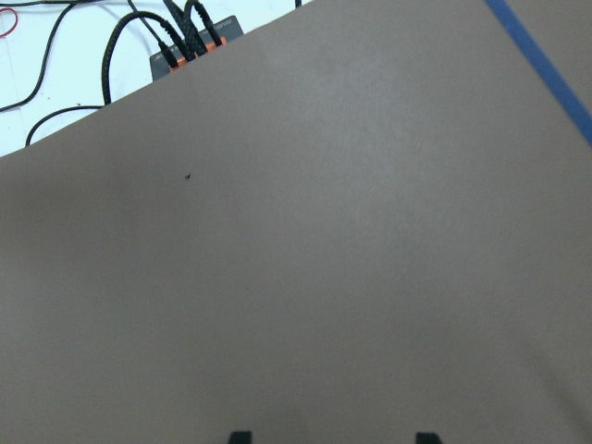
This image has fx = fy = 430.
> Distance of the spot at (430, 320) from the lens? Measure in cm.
21.9 cm.
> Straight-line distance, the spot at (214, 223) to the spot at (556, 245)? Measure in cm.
18.7 cm.
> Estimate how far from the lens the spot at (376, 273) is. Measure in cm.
23.1 cm.
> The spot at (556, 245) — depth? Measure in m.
0.217 m.
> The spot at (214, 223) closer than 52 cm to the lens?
Yep.
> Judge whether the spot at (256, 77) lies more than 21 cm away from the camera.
Yep.
